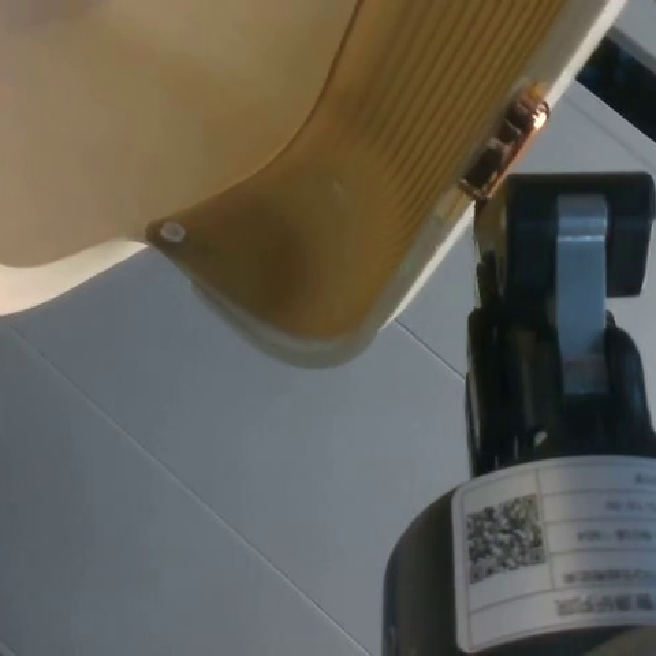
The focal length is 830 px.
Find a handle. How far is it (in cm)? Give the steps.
Location: (509, 130)
Edge pixels: (466, 193), (539, 96)
Apparent span = sqrt((539 - 466)^2 + (193 - 96)^2) = 121 px
Actual span: about 4.2 cm
Distance from the camera = focal length * actual span / apparent span = 830 * 4.2 / 121 = 28.8 cm
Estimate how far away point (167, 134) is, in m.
0.452
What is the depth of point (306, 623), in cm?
130.5
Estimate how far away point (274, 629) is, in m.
1.312
